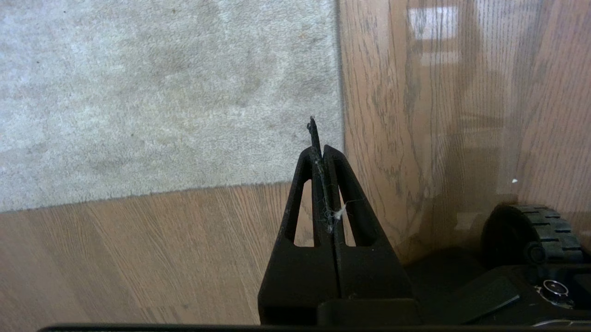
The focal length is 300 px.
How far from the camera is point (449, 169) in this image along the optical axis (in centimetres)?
49.0

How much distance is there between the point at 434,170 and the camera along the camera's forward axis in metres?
0.492

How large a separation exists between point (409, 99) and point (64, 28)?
0.504 m

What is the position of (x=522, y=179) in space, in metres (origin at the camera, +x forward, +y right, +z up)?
(0.493, 0.377, -0.014)

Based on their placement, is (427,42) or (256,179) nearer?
(427,42)

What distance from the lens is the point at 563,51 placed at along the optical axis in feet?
1.340

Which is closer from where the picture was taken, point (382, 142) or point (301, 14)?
point (301, 14)

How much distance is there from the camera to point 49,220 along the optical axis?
57.3cm

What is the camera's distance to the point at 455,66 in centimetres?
42.3

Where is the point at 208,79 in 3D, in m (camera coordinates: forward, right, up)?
(0.434, -0.127, 0.133)

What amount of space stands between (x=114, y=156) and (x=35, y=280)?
398mm

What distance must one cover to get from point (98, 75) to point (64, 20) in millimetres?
78

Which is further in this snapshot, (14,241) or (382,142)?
(14,241)

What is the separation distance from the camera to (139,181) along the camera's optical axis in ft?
1.687

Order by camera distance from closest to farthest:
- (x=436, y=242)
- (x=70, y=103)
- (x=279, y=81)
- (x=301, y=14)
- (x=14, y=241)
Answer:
(x=301, y=14), (x=279, y=81), (x=70, y=103), (x=436, y=242), (x=14, y=241)

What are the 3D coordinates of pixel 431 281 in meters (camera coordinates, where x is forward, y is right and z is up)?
(0.485, 0.221, -0.180)

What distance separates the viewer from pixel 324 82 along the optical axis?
42.6 cm

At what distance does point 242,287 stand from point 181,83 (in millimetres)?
415

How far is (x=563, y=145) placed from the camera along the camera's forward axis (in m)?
0.465

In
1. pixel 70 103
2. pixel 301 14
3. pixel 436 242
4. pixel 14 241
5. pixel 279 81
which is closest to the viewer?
pixel 301 14

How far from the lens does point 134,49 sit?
0.422 meters

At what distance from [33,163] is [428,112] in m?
0.666

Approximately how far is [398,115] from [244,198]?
0.290m
